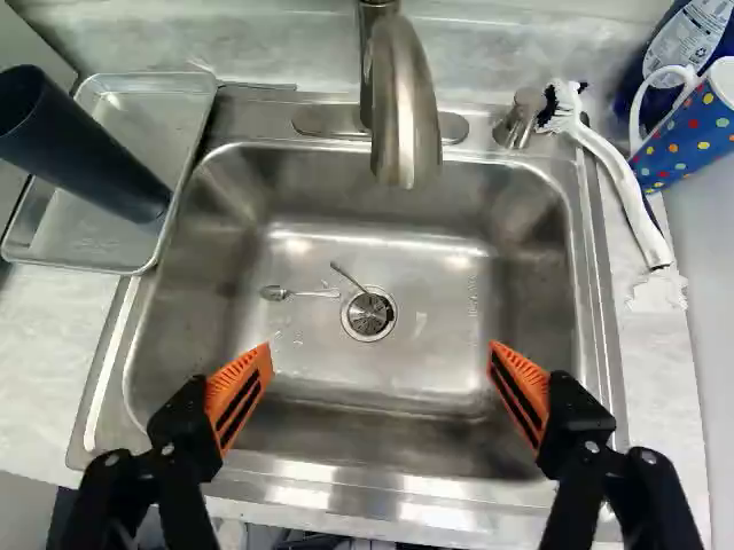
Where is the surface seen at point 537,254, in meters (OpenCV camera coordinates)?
(0.245, -0.048, 0.414)

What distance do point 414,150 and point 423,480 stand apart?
0.33 meters

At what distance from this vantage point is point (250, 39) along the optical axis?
0.39m

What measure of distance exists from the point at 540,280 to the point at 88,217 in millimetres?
664

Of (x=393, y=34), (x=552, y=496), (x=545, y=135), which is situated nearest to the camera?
(x=393, y=34)

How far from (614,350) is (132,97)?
2.626ft

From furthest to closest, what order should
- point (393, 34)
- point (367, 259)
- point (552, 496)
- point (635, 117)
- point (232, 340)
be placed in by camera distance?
point (367, 259)
point (232, 340)
point (635, 117)
point (552, 496)
point (393, 34)

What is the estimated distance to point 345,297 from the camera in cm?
54.4

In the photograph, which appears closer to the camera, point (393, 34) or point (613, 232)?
point (393, 34)

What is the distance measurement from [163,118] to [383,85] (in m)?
0.44

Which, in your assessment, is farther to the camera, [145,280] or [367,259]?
[367,259]

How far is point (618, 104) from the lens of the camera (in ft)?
1.22

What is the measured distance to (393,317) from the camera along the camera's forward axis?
21.02 inches

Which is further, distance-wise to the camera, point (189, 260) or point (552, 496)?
point (189, 260)

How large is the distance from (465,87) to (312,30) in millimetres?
235

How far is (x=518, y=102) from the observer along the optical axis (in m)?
0.35

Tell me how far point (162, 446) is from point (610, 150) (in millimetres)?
538

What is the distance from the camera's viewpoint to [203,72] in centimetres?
41.2

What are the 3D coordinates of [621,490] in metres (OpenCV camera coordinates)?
(0.094, 0.078, 0.101)

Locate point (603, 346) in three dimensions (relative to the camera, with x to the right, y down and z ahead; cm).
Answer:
(28.2, 7.4, 33.4)

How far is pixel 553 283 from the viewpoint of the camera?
37.9 cm

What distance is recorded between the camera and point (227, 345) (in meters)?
0.47

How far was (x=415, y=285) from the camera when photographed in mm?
547
